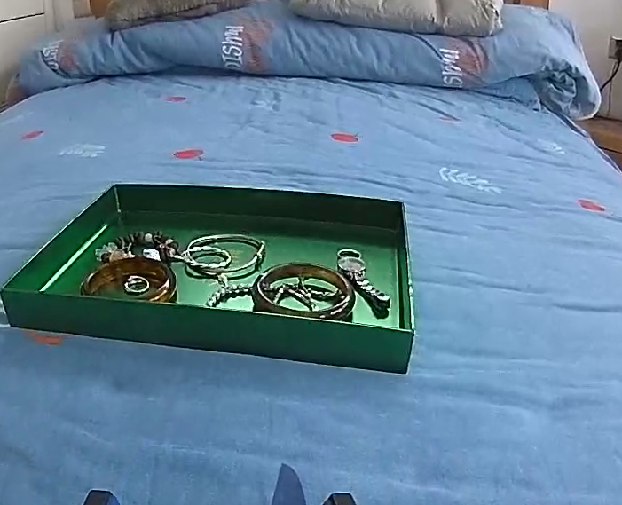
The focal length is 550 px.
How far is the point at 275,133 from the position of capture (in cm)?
87.8

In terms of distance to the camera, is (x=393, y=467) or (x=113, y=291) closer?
(x=393, y=467)

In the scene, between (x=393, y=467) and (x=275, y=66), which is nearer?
(x=393, y=467)

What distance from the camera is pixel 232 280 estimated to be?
17.67 inches

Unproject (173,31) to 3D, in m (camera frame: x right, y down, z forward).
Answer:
(-0.339, -0.607, 1.358)

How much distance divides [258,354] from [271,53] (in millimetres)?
1136

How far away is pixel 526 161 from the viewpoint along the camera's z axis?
869 millimetres

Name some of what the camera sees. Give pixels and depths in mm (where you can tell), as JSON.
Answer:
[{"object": "watch", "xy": [353, 268], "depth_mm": 455}, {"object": "amber bangle", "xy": [100, 282]}, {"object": "green tray", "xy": [207, 335], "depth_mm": 358}, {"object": "brown bangle", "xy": [304, 309]}]

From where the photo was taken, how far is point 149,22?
137.3cm

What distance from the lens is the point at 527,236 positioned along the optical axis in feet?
1.897

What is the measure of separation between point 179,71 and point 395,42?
57.6 cm

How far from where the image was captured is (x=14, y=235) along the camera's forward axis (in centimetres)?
52.6

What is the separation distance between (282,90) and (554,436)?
1.015 metres

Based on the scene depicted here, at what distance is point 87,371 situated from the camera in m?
0.339

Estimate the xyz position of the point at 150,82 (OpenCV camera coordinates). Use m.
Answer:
(-0.392, -0.450, 1.325)

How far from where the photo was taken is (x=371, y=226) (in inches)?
21.28

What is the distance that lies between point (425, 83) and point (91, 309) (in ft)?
3.835

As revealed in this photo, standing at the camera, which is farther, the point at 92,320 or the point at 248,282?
the point at 248,282
